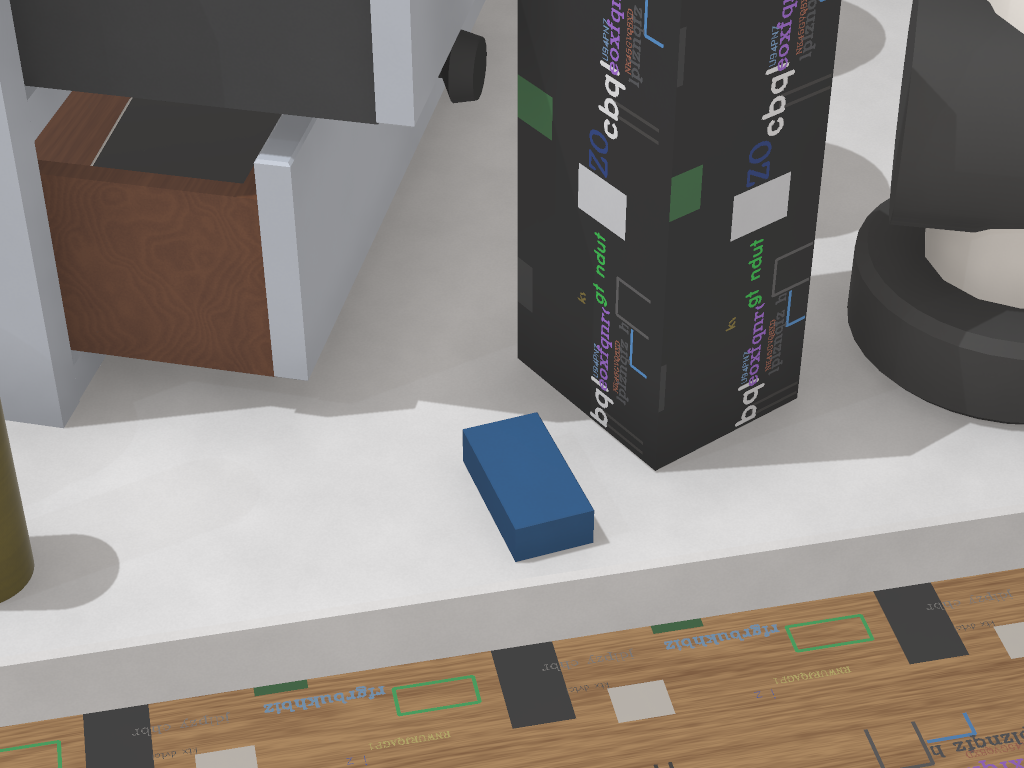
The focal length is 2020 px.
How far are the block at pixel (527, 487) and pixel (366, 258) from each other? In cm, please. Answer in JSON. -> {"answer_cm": 16.1}
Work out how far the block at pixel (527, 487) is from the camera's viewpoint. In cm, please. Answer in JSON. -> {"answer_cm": 64.5}
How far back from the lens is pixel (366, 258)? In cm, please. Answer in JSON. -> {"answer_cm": 77.1}
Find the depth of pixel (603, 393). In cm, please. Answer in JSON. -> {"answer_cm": 68.1}
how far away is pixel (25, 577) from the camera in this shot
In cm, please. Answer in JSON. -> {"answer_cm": 62.9}
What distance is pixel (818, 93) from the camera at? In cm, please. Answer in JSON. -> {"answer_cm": 62.3}
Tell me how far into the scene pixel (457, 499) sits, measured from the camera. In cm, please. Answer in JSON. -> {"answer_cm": 66.3}
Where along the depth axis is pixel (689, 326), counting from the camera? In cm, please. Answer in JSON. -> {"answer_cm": 64.3}
